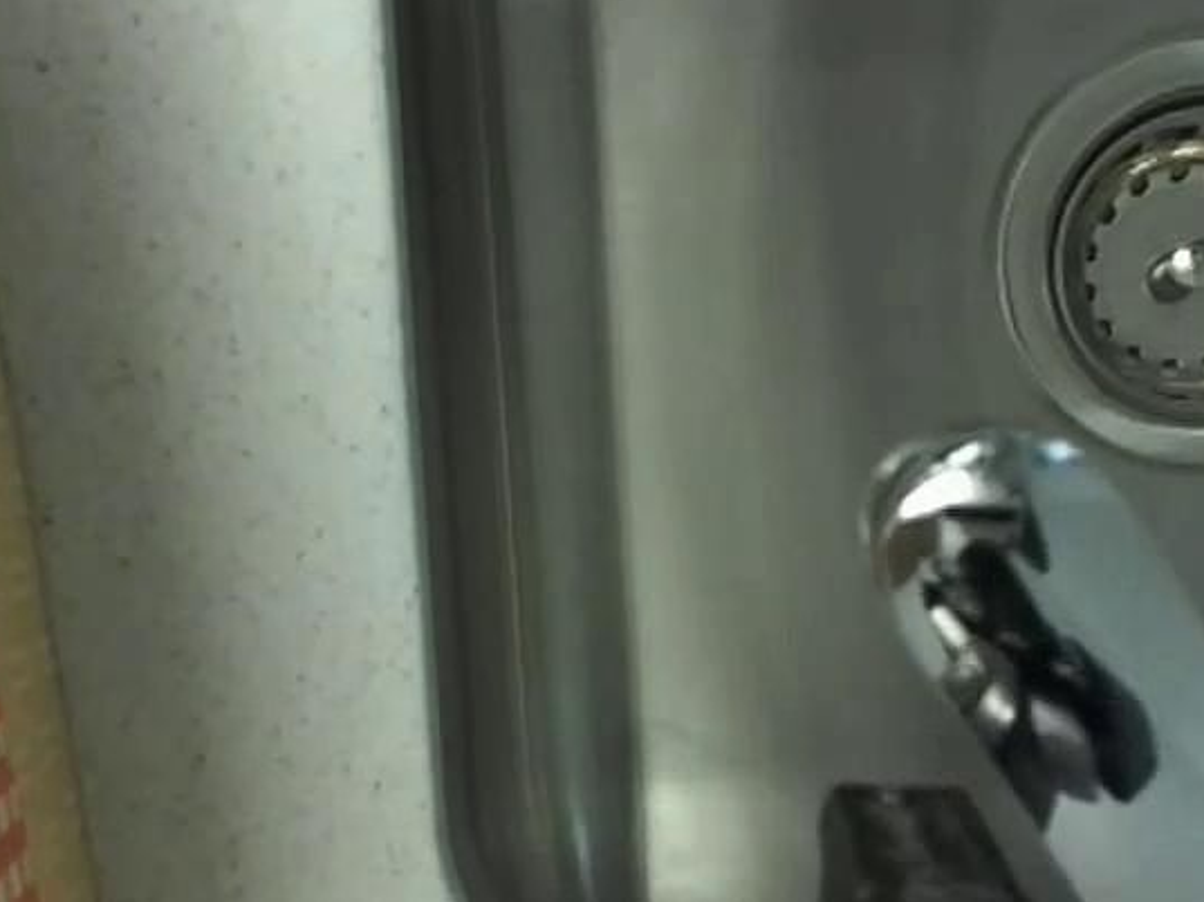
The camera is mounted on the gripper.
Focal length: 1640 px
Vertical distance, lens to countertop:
31.1 centimetres.
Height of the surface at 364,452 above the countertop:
0.0 centimetres.
